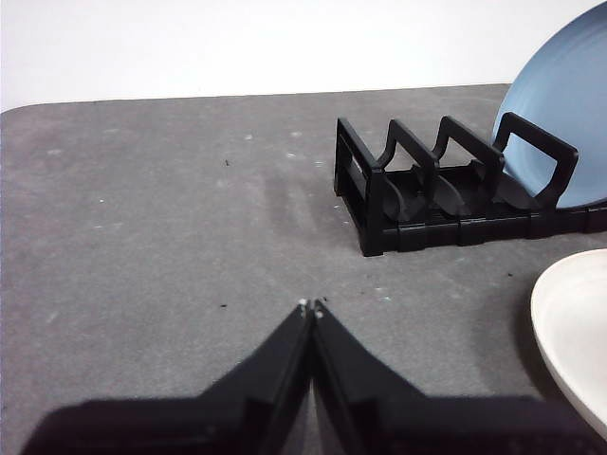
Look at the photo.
the surface at (316, 149) to the surface at (246, 299) straight line ... 28 cm.
the surface at (291, 284) to the surface at (119, 66) straight line ... 56 cm.
the surface at (43, 265) to the surface at (409, 30) straight line ... 65 cm.
nearest to cam (the surface at (409, 30)|the surface at (246, 299)) ... The surface at (246, 299).
the surface at (291, 284) observed depth ... 32 cm.
extra camera distance the surface at (119, 66) compared to the surface at (316, 149) ... 15 cm.
further back: the surface at (528, 153) or the surface at (43, 265) ... The surface at (528, 153).
